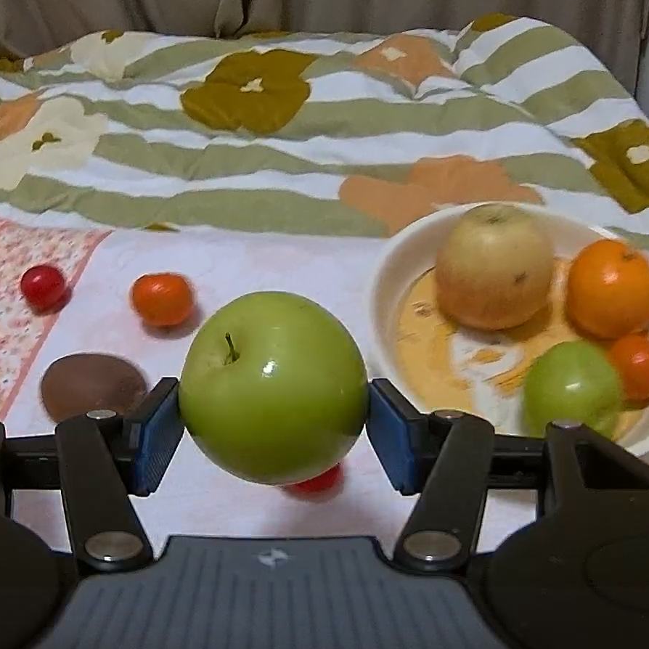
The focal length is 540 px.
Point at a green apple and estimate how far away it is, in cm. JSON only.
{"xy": [272, 385], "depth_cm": 11.9}
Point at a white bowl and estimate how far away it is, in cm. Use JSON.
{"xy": [409, 255], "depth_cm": 32.4}
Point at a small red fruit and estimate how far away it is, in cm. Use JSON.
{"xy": [43, 284], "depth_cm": 34.3}
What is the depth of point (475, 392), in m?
0.265
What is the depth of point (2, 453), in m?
0.081
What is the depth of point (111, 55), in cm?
120.6
